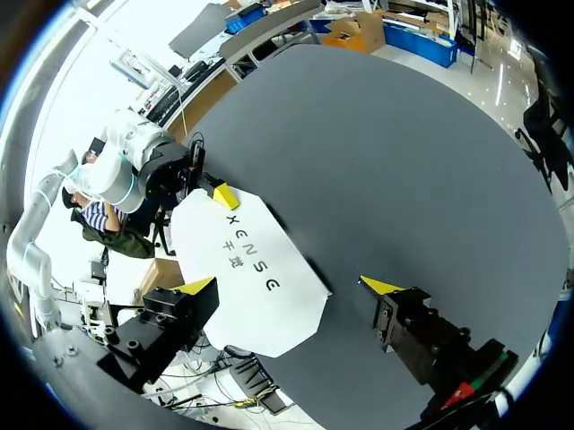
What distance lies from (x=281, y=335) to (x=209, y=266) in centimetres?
10.1

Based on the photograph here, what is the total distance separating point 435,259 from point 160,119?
1.531 meters

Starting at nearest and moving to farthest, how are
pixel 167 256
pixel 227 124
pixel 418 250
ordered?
pixel 418 250 → pixel 227 124 → pixel 167 256

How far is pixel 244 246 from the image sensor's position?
21.7 centimetres

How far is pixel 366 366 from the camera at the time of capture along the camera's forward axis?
0.193 metres

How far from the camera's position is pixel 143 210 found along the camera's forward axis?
116.8 cm

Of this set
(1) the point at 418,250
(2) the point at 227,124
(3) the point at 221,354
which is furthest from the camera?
(3) the point at 221,354

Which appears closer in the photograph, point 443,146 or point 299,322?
point 299,322

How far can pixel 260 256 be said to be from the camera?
0.706ft

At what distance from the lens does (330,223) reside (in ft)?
0.931

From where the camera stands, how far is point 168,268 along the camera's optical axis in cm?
103.2

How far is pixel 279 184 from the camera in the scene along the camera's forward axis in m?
0.342

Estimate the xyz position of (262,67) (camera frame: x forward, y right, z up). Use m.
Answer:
(0.535, -0.100, 0.547)

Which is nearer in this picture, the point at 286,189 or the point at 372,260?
the point at 372,260

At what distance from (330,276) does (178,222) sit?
22.0cm

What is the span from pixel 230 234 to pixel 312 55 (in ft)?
2.017

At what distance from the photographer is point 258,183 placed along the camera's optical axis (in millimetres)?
363

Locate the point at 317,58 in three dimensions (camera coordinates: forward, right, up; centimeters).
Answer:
(43.4, 8.6, 49.0)

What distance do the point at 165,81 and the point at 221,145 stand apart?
108.8cm

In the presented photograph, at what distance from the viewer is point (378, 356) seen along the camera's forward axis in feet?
0.632

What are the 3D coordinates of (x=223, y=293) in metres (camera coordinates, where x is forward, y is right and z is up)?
(0.165, -0.064, -0.075)

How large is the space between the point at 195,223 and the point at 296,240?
0.156 metres

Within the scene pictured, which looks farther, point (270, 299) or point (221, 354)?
point (221, 354)
